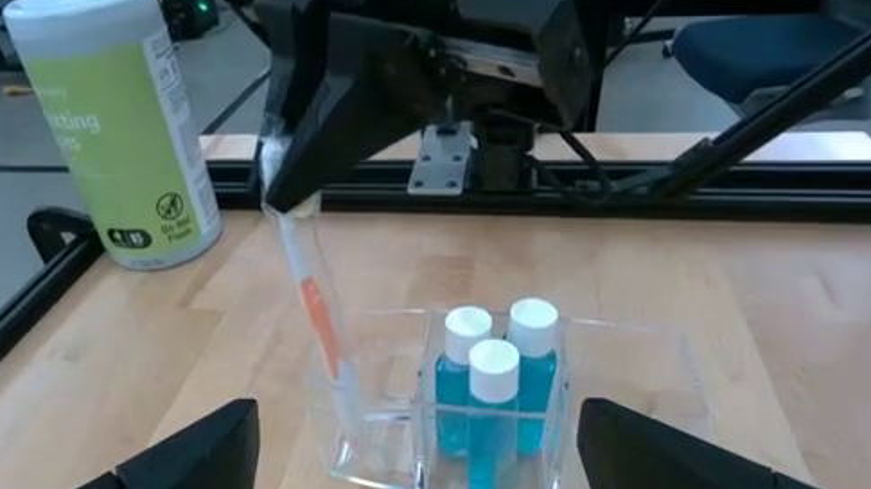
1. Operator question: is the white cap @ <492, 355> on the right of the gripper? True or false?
true
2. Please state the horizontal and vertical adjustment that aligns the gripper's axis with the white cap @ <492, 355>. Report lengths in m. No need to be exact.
right: 0.05 and down: 0.05
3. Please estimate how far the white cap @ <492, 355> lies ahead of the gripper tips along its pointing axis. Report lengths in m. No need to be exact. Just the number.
0.14
